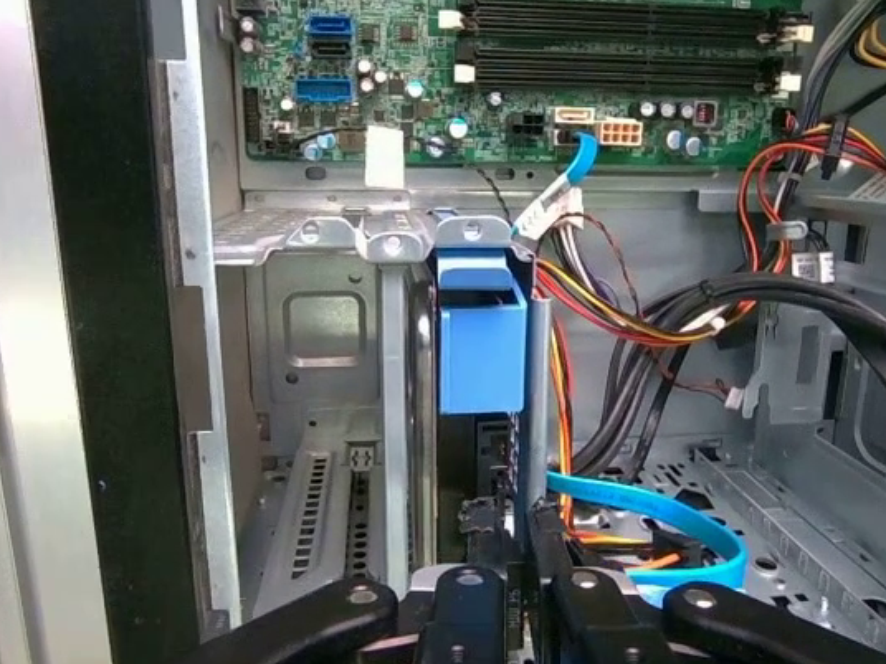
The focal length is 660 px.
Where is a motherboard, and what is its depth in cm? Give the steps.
Pixel: (514, 25)
Edge pixels: (235, 29), (810, 29)
Size in pixels = 810 - 235 = 575 px
True size ~ 24.4 cm
Depth = focal length * true size / size in pixels = 660 * 24.4 / 575 = 28.0 cm
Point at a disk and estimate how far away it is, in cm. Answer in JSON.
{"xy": [480, 339], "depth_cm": 16.0}
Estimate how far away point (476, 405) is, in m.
0.163
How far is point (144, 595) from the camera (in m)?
0.143
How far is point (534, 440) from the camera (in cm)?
17.4
